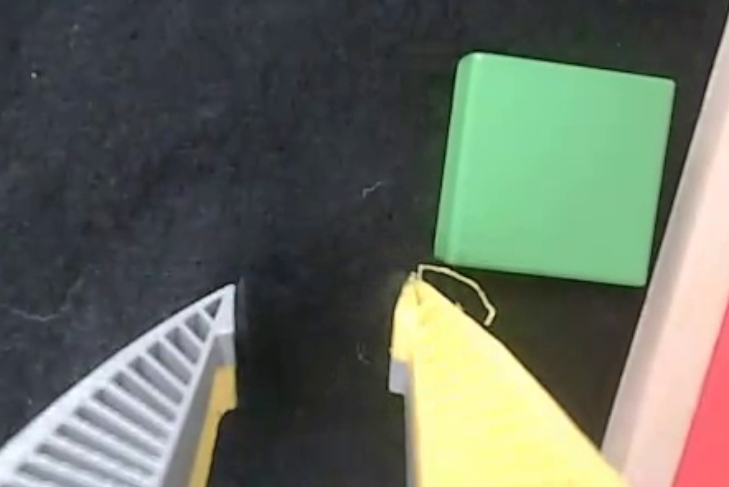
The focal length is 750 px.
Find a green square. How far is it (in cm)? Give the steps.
Pixel: (558, 146)
Endpoints: (447, 156), (658, 184)
Size in the image = √((658 - 447)² + (184 - 156)²) = 213 px
Actual size ≈ 3.5 cm
Depth = focal length · actual size / size in the image = 750 · 3.5 / 213 = 12.3 cm
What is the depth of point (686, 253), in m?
0.12
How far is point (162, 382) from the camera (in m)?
0.10
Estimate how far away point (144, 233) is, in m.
0.13
